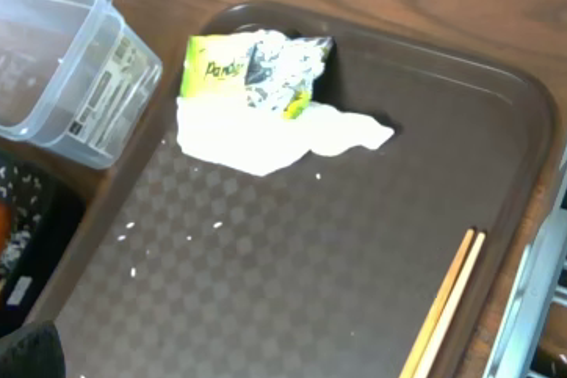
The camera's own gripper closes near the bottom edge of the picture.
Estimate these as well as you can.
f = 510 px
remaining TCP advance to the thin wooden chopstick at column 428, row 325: 179mm
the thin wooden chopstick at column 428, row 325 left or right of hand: right
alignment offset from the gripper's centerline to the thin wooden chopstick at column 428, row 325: right 59mm; down 145mm
